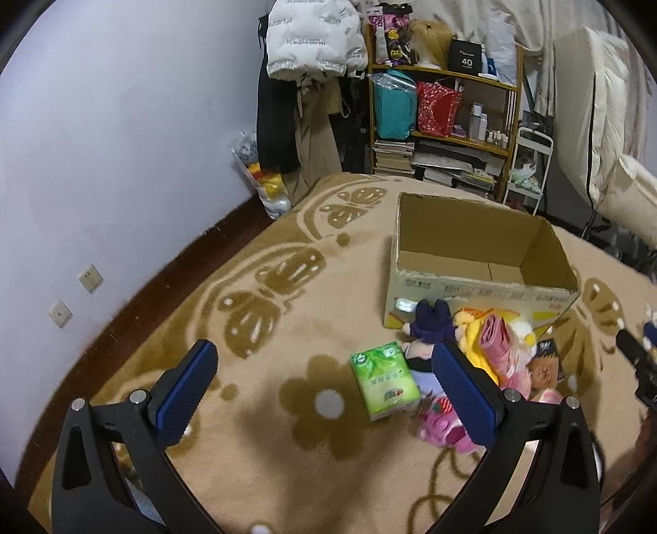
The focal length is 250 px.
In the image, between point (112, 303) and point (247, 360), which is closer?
point (247, 360)

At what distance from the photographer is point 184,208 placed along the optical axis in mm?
1006

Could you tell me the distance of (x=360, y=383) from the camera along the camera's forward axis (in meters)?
0.237

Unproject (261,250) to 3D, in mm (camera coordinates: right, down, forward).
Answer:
(-117, -33, 454)

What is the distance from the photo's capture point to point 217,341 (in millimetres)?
316

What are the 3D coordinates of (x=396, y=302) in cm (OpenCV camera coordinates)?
(7.5, 3.6, 25.9)

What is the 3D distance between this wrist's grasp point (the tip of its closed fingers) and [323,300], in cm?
21.8

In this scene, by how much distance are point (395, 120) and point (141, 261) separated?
1.274m

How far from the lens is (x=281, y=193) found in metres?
1.220

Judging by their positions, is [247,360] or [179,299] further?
[179,299]

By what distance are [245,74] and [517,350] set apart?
142.3 centimetres

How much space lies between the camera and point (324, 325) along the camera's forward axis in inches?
12.56

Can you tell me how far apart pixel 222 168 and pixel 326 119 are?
0.550 m

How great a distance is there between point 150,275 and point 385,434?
3.699ft

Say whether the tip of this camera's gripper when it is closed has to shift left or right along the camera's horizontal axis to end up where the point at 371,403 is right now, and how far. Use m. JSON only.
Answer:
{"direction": "right", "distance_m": 0.045}

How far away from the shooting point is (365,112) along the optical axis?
1.083 m

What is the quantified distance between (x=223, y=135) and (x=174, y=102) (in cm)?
31.6

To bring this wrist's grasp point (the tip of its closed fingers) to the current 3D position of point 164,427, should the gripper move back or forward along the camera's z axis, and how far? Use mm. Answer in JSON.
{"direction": "back", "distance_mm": 77}

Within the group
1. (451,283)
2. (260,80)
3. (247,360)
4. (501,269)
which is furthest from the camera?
(260,80)

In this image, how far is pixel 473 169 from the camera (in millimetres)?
1027

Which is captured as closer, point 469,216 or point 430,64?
point 469,216

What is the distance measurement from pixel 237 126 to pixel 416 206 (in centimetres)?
110.7

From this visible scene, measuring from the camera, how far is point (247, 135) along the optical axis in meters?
1.086

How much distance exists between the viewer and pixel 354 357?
10.25 inches

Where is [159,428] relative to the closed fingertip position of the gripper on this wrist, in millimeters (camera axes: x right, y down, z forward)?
(-49, 13, -79)

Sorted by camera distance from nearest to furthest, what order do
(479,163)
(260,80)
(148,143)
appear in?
(148,143)
(260,80)
(479,163)

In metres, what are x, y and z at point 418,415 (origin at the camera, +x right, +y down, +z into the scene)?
(0.099, 0.157, 0.224)
